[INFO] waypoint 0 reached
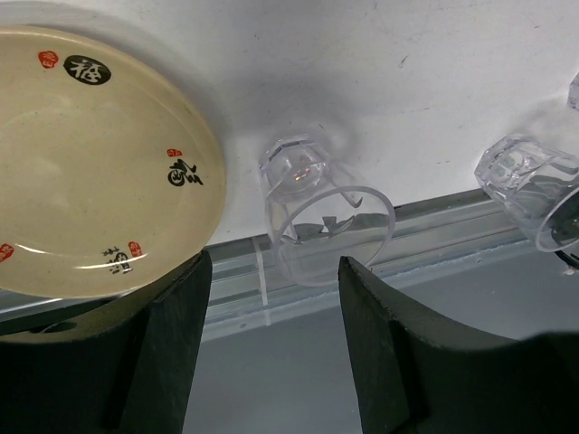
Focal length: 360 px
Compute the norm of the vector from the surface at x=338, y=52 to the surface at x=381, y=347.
It's about 16.0cm.
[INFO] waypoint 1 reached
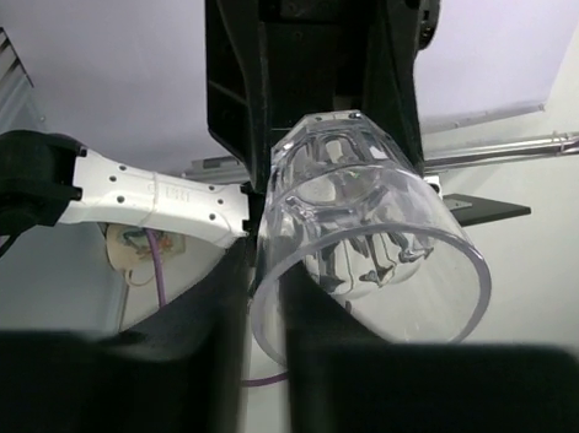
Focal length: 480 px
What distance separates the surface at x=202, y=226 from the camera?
The depth is 51.8cm.
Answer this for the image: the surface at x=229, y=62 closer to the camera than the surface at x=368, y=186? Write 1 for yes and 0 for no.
0
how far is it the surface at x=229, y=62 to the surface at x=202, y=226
The distance is about 33.6cm.
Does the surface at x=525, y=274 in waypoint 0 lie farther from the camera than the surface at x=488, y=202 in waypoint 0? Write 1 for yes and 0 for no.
1
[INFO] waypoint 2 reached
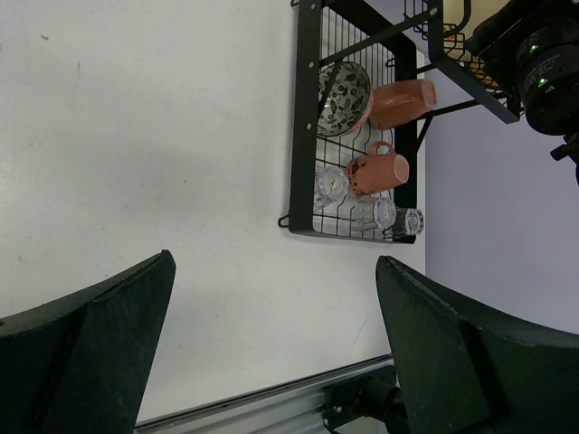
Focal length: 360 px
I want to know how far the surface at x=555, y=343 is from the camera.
Roughly 5.7cm from the viewpoint.
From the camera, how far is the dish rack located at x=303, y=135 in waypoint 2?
Depth: 51.5cm.
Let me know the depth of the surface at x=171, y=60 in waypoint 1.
I'd estimate 68.9cm.
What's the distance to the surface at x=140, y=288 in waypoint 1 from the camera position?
The surface at x=140, y=288 in waypoint 1 sits about 103.5cm away.
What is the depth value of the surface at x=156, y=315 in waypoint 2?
It's 13.1cm away.
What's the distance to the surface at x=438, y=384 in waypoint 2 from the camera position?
8.7cm or so.
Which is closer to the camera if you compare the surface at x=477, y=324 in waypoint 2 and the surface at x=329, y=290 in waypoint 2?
The surface at x=477, y=324 in waypoint 2, it seems.
